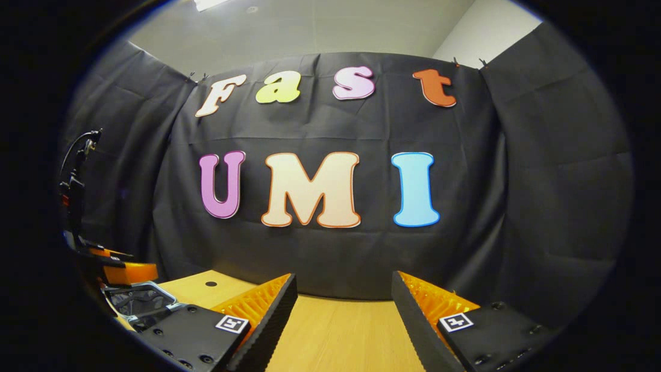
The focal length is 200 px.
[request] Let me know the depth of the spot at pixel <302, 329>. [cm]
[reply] Approx. 42.4 centimeters.
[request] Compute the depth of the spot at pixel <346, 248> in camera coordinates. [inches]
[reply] Approx. 25.4 inches.
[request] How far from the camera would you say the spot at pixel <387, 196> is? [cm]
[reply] Approx. 66.4 centimeters.
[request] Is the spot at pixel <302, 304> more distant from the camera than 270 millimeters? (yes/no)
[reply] Yes.
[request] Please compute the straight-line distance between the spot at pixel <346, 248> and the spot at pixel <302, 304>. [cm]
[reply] Approx. 30.3 centimeters.
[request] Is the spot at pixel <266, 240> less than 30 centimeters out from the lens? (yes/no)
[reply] No.
